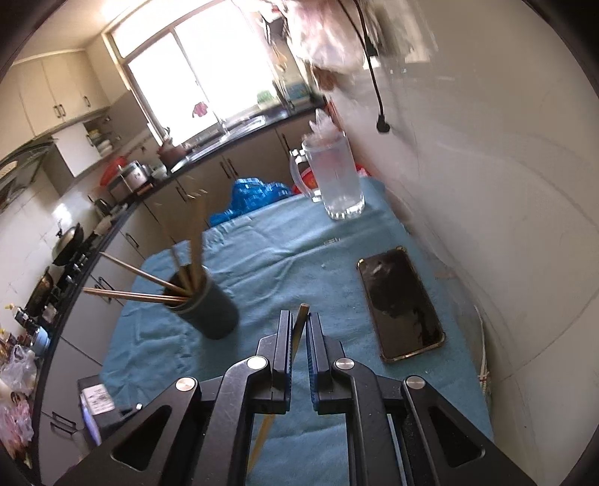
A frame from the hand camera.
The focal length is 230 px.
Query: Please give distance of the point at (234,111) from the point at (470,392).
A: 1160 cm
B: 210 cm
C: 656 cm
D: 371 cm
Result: B
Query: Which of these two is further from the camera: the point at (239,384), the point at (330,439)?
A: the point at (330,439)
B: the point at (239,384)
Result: A
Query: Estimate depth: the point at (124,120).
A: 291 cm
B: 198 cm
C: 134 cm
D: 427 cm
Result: C
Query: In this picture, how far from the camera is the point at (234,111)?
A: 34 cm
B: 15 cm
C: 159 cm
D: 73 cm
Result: C
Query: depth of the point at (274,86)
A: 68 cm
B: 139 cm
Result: B
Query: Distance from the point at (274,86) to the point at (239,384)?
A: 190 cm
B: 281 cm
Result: A
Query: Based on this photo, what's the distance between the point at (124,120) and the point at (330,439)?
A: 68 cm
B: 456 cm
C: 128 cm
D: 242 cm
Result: D
